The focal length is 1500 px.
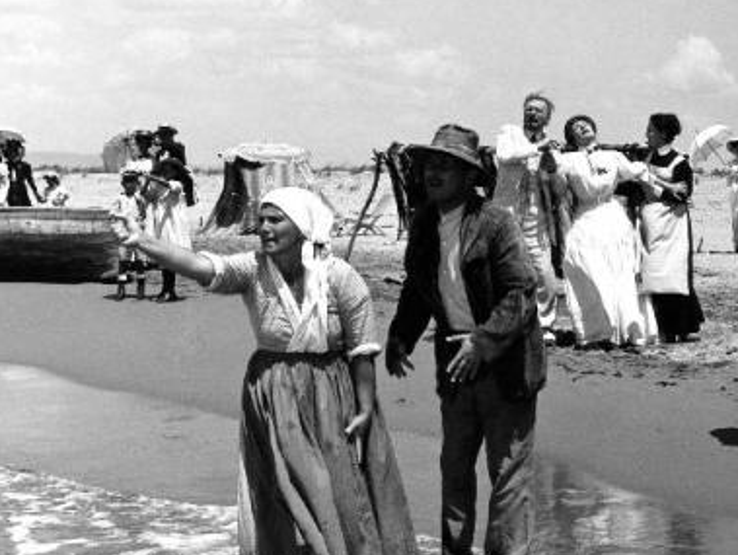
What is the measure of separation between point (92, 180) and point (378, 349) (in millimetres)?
43572

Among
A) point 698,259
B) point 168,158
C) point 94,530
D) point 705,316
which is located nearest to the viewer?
point 94,530

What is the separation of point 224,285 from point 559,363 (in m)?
5.59

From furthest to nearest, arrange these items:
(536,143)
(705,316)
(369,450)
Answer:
(705,316)
(536,143)
(369,450)

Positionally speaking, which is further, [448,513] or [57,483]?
[57,483]

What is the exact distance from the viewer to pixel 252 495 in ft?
17.7

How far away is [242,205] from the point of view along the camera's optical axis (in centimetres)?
2778

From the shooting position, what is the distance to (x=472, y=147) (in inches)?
222

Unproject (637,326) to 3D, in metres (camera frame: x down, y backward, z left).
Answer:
(0.36, -11.14, -2.00)

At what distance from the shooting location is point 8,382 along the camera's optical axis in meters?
11.5

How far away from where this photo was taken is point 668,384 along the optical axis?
9.73 m

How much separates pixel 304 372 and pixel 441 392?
0.58 meters

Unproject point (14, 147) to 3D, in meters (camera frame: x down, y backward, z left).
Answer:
(-1.71, -20.01, 4.63)

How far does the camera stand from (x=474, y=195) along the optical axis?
18.7 feet

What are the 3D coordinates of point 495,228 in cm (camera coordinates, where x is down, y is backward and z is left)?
(-18, -561, -47)

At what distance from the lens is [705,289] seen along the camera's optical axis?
50.9ft

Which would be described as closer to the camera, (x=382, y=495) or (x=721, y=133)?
(x=382, y=495)

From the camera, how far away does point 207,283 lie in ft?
17.7

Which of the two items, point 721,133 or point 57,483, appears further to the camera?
point 721,133

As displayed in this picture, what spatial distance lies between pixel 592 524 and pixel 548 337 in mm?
4890

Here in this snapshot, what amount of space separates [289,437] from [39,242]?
1341cm

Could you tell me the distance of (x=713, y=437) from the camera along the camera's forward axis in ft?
27.3

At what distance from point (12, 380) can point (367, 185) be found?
2677 cm
